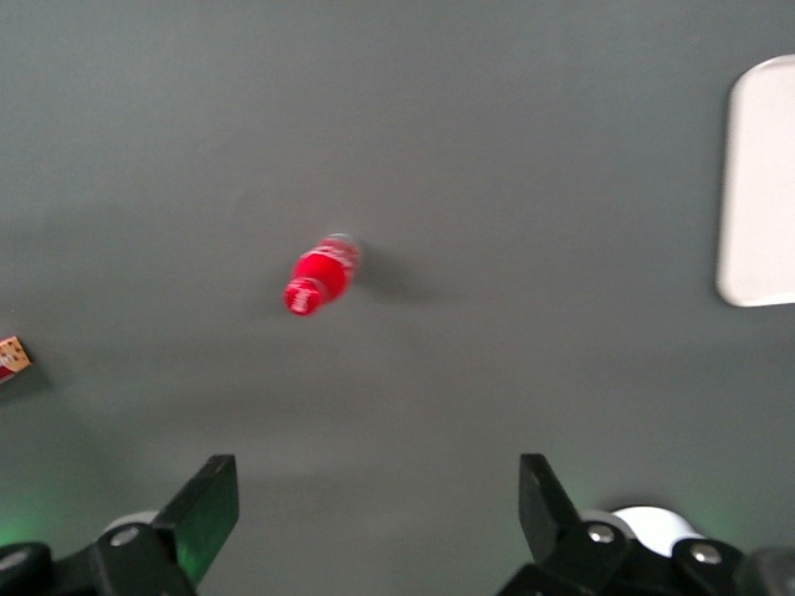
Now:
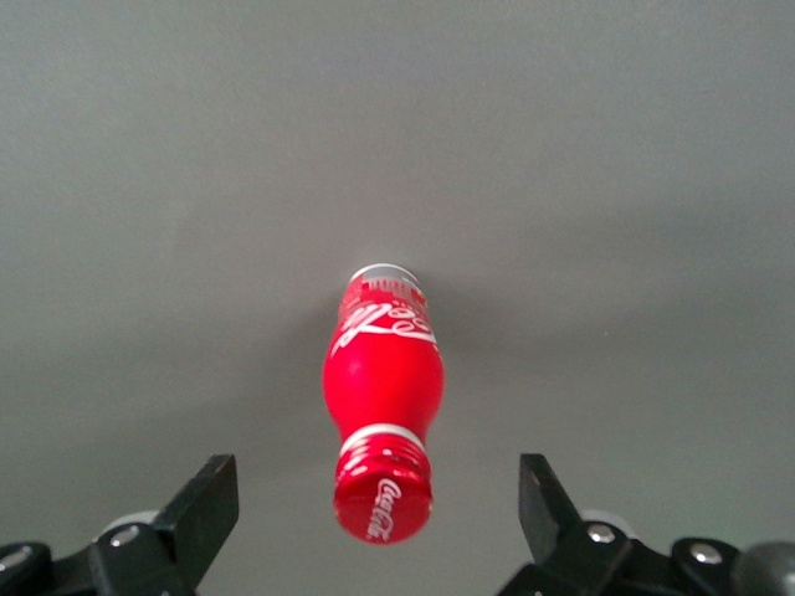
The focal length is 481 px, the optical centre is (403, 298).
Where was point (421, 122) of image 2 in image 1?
[343, 170]
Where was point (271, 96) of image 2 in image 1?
[270, 149]
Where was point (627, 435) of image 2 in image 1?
[449, 355]
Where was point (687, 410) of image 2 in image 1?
[484, 345]
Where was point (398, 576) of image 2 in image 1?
[313, 423]
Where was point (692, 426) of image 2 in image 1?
[487, 355]
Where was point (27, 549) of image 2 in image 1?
on the gripper
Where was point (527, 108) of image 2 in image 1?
[396, 169]
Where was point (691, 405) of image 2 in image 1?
[486, 342]
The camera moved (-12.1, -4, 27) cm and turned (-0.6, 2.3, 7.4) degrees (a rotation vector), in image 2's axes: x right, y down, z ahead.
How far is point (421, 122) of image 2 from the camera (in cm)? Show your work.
Match in image 1: (343, 170)
Lens distortion: small
With the camera's turn undone = (343, 170) rotated by (0.6, -2.3, -7.4) degrees = (307, 174)
Shift in x = 307 - 421 = -114 px
Pixels from centre = 307 - 403 = -96 px
Depth = (focal length × move right - pixels from centre × move ahead) / shift = (481 × (-12.1) - (-96) × 27) / (-114) = (-5820.1 - (-2592)) / (-114) = -3228.1 / (-114) = 28.3 cm
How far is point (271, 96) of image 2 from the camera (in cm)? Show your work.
Match in image 1: (270, 149)
Lens distortion: small
With the camera's turn undone = (270, 149) rotated by (0.6, -2.3, -7.4) degrees = (230, 161)
Shift in y = 161 - 96 = 65 px
Pixels from centre = 161 - 298 = -137 px
Depth = (focal length × move down - pixels from centre × move ahead) / shift = (481 × (-4) - (-137) × 27) / 65 = (-1924 - (-3699)) / 65 = 1775 / 65 = 27.3 cm
